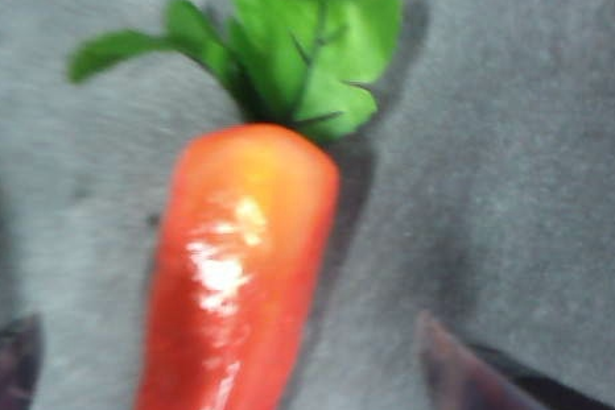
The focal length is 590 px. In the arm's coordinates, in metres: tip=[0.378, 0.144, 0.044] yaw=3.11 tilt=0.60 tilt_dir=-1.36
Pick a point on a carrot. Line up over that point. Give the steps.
Carrot: at (230, 297)
Going straight down, the gripper lands at: (233, 329)
Error right in the image ≈ 0.001 m
Error up in the image ≈ 0.006 m
Image right, in the arm's axes = (cos(yaw), sin(yaw)) = (cos(3.11), sin(3.11)) = (-1.000, 0.032)
Image up, in the arm's axes = (-sin(yaw), cos(yaw)) = (-0.032, -1.000)
Move = error right × image right + error up × image up = 0.001 × (-1.000, 0.032) + 0.006 × (-0.032, -1.000) = (-0.001, -0.006) m
New position = tip + move = (0.378, 0.144) + (-0.001, -0.006) = (0.377, 0.138) m
Distance to move = √((-0.001)² + (-0.006)²) = 0.006 m
Already lined up (within 0.02 m)? 0.006 < 0.02, so yes
